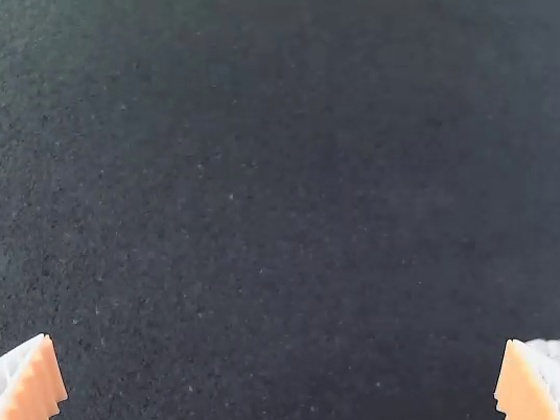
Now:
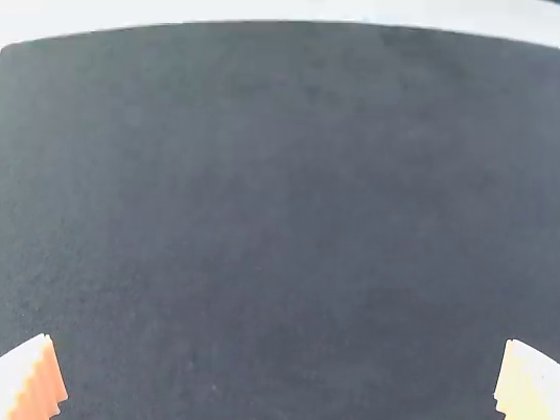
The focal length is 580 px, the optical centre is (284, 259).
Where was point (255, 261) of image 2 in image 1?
[295, 47]
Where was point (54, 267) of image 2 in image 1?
[40, 48]
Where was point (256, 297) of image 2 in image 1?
[296, 85]
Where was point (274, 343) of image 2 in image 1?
[318, 140]
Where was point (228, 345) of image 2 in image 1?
[257, 138]
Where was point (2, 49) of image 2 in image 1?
out of view
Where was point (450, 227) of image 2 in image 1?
[521, 51]
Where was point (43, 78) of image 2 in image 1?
out of view
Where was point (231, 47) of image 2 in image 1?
out of view
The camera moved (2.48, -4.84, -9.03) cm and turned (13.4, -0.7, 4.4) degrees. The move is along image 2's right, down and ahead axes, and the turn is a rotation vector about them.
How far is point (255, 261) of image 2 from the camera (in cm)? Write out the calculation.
Same point in image 1: (295, 47)
Lens distortion: too large to triangulate
Estimated depth ≈ 42.4 cm
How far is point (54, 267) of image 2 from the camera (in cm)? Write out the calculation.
Same point in image 1: (40, 48)
Lens distortion: too large to triangulate
Estimated depth ≈ 40.1 cm
